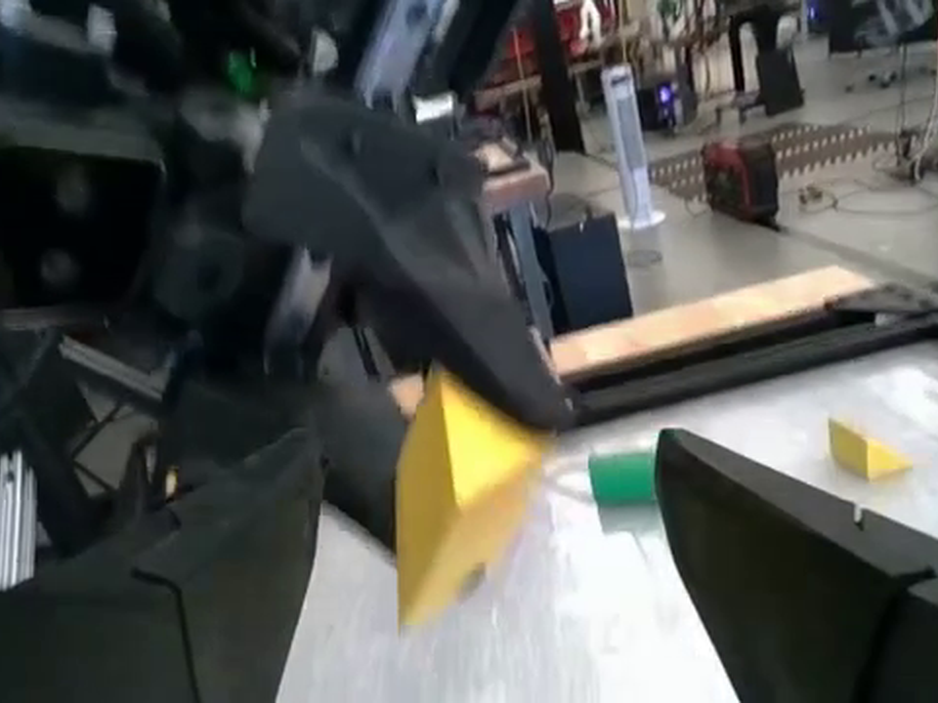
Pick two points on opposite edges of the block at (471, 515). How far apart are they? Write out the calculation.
Real size ~ 2.4 cm
Edge pixels: (398, 490), (516, 530)
Apparent size = sqrt((516 - 398)**2 + (530 - 490)**2) = 125 px
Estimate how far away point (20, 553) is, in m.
0.486
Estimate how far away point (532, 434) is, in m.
0.118
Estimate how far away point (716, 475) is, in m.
0.089
